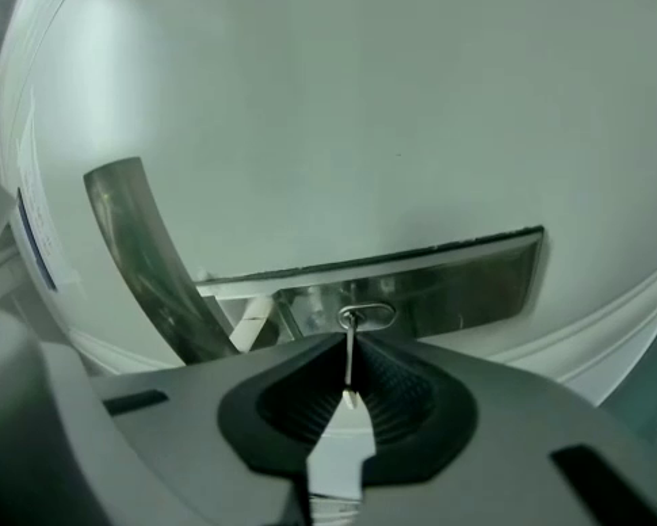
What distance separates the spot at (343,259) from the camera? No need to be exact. 12 cm, roughly.
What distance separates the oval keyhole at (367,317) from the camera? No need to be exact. 13 cm, roughly.
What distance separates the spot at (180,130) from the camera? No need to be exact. 10 cm, roughly.
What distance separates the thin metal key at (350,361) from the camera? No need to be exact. 11 cm, roughly.
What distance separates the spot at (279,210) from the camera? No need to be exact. 11 cm, roughly.
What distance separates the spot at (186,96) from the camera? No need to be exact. 9 cm, roughly.
